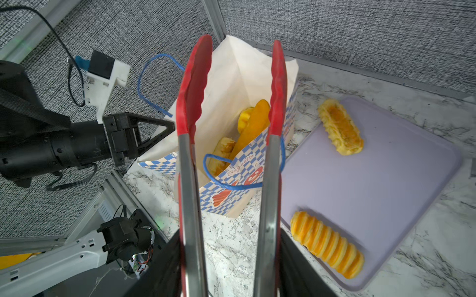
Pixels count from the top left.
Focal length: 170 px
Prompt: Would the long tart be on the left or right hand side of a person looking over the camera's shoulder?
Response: right

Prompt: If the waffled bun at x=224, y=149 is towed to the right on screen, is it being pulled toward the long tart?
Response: yes

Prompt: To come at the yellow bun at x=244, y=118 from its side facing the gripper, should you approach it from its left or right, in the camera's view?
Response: left

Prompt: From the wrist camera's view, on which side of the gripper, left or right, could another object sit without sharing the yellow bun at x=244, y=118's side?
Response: left

